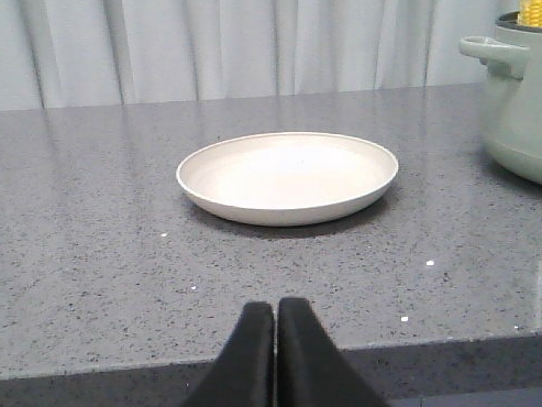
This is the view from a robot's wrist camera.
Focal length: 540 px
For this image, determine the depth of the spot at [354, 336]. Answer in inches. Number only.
12.1
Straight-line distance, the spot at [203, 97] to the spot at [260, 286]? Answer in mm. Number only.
590
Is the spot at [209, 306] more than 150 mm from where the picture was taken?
yes
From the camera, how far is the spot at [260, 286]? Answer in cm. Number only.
35.9
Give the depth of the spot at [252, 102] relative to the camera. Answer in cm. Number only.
84.6
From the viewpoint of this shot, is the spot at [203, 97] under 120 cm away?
yes
